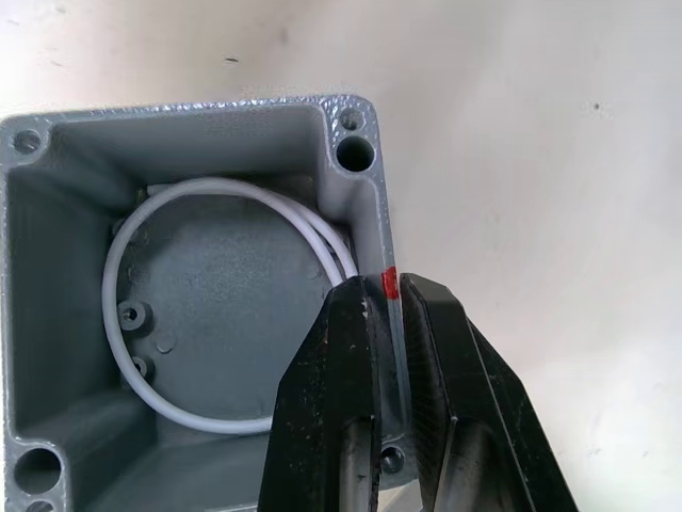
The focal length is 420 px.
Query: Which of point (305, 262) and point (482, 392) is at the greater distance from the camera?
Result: Point (305, 262)
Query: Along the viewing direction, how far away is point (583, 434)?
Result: 125 mm
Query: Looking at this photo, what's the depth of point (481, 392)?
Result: 63 mm
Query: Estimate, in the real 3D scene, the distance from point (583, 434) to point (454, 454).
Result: 87 mm
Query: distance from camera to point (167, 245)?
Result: 111 mm
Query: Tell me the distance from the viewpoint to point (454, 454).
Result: 62 mm
